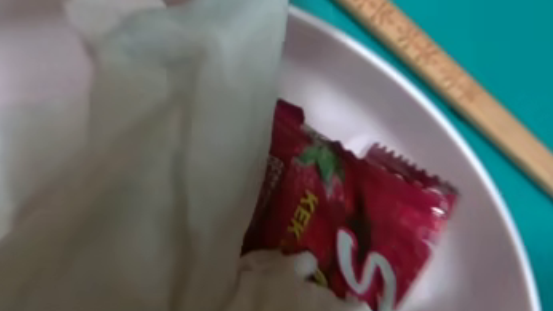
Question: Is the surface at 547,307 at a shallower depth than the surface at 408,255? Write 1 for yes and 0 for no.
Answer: 0

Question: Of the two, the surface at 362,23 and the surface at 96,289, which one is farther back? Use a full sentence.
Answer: In terms of distance to the camera, between the surface at 362,23 and the surface at 96,289 the larger belongs to the surface at 362,23.

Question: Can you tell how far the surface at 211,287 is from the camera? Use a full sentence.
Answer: From the viewpoint of this photo, the surface at 211,287 is 87 millimeters away.

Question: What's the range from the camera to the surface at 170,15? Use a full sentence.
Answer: Measured from the camera, the surface at 170,15 is 86 millimeters away.

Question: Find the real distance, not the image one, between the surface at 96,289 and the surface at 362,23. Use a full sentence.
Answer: The distance separating the surface at 96,289 and the surface at 362,23 is roughly 75 millimeters.

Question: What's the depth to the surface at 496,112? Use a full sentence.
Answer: From the viewpoint of this photo, the surface at 496,112 is 120 millimeters away.

